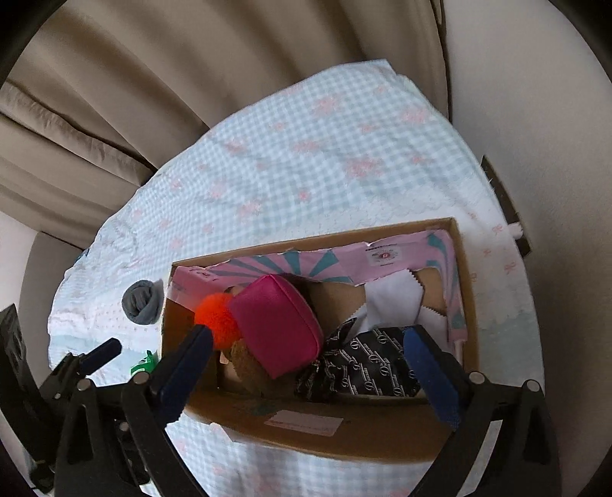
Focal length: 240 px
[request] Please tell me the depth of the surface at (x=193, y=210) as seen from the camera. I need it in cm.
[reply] 44.2 centimeters
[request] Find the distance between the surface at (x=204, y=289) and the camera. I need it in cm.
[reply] 28.7 centimeters
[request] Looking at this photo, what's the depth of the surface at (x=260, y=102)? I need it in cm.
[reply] 41.7 centimeters
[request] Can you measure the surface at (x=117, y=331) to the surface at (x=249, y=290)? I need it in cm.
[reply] 57.9 centimeters
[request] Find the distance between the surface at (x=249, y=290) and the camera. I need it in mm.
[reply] 231 millimeters
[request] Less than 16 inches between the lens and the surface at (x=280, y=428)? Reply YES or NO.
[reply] YES
